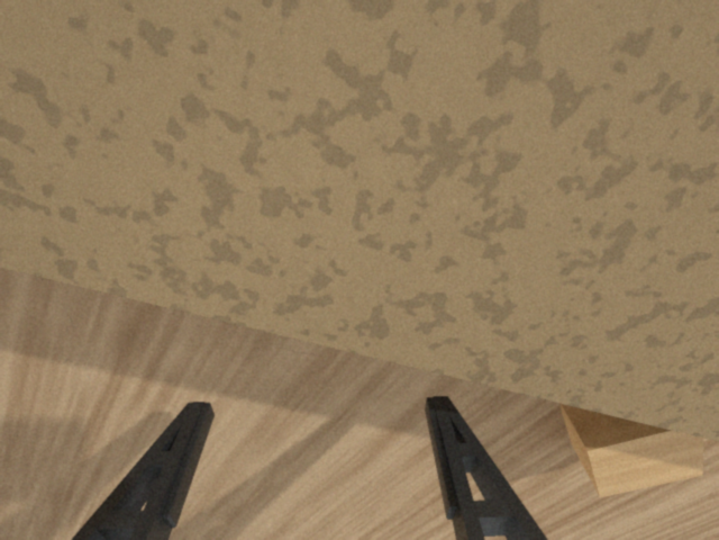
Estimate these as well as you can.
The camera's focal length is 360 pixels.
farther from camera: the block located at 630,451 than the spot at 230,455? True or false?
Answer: False.
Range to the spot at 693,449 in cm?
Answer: About 11.4 centimeters.
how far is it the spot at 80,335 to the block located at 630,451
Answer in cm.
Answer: About 17.9 centimeters.
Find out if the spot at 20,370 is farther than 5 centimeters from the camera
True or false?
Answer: True.
